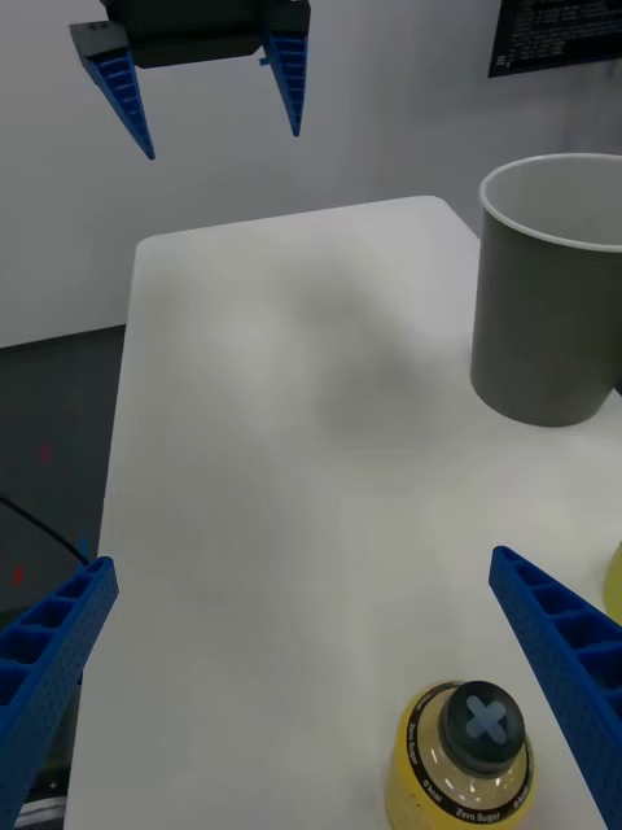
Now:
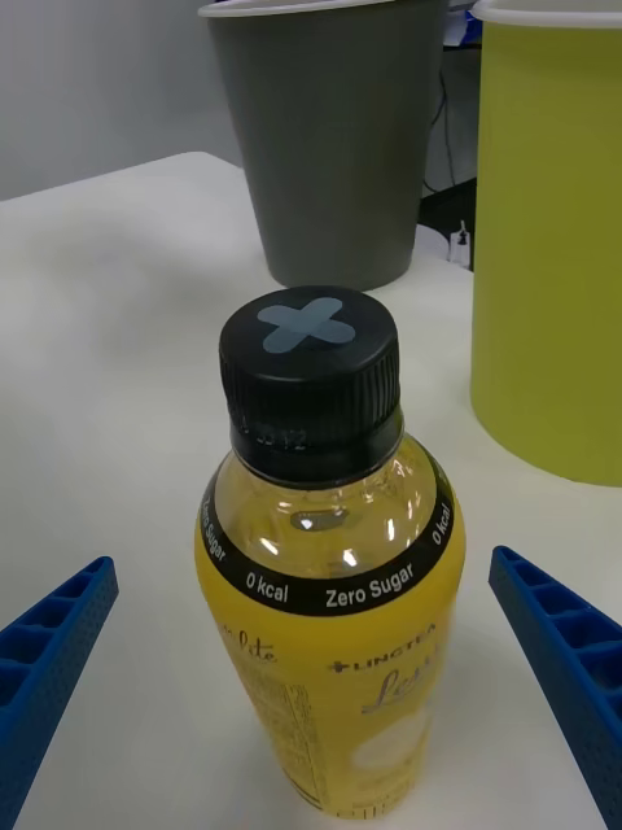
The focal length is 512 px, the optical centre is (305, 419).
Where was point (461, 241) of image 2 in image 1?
out of view
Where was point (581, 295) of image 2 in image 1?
out of view
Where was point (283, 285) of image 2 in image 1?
[479, 399]
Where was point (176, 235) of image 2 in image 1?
[401, 307]
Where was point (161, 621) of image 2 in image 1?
[328, 672]
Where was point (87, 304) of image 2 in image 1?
[318, 363]
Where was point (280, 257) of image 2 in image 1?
[485, 380]
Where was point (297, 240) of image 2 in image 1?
[504, 379]
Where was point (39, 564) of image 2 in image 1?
[259, 595]
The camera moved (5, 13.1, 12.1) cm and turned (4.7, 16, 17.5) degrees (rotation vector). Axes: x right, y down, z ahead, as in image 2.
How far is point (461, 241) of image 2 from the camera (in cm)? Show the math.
Same point in image 1: out of view, so can't triangulate
Estimated depth ≈ 219.0 cm
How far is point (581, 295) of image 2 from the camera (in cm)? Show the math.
Same point in image 1: out of view, so can't triangulate
Estimated depth ≈ 23.5 cm
